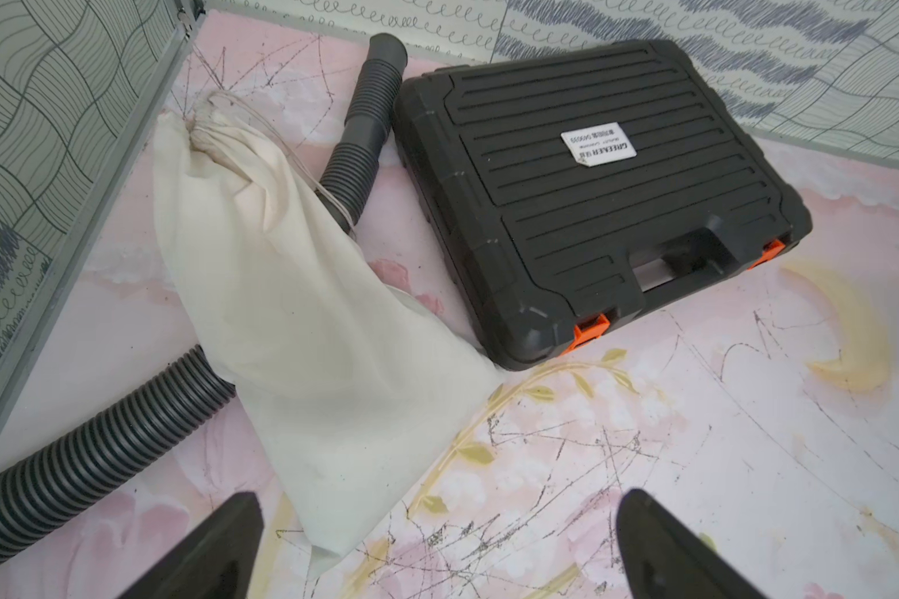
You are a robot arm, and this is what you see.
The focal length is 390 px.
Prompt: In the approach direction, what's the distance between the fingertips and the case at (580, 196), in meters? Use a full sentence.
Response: In the pointing direction, the distance still to close between the jaws and the case at (580, 196) is 0.283 m.

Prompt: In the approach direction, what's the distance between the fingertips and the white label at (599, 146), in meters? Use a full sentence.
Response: In the pointing direction, the distance still to close between the jaws and the white label at (599, 146) is 0.333 m.

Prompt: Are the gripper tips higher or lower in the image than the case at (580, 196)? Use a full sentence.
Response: The gripper tips are lower in the image.

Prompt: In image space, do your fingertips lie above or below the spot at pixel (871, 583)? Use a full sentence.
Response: The fingertips appear above the spot at pixel (871, 583) in the image.

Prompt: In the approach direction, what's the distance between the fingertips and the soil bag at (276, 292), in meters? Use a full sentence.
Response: In the pointing direction, the distance still to close between the jaws and the soil bag at (276, 292) is 0.147 m.

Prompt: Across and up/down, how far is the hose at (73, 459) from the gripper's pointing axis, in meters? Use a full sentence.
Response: In the tool frame, pointing the fingers straight at the hose at (73, 459) calls for a shift of 0.226 m left and 0.107 m down.

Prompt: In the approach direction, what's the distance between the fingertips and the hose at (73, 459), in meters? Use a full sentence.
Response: In the pointing direction, the distance still to close between the jaws and the hose at (73, 459) is 0.108 m.

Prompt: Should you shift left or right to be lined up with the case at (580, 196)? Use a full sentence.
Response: In the photo, the case at (580, 196) is found to the right of the gripper.

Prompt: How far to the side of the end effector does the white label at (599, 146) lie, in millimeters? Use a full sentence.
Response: The lateral offset of the white label at (599, 146) from the gripper fingertips is 156 mm right.

